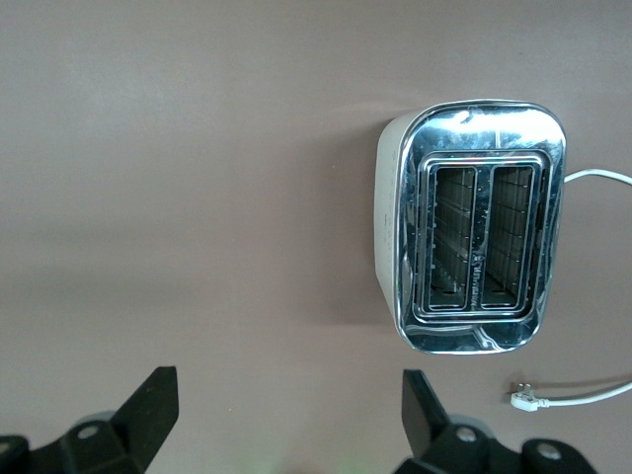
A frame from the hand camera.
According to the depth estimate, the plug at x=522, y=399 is 59.7 cm from the camera.
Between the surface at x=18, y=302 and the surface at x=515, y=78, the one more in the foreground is the surface at x=515, y=78.
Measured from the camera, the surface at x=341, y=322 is 57.8 cm away.
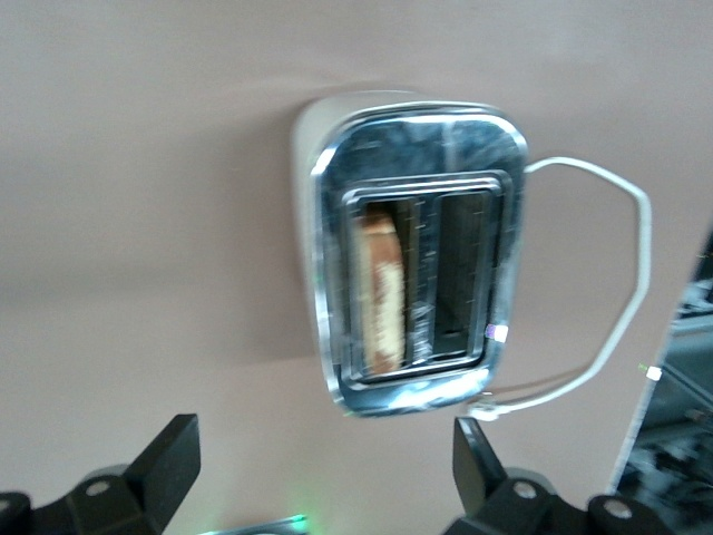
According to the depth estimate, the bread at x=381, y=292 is 26.4 cm from the camera.
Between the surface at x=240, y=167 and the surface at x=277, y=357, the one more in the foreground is the surface at x=240, y=167.
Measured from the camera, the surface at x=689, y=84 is 48.9 cm away.
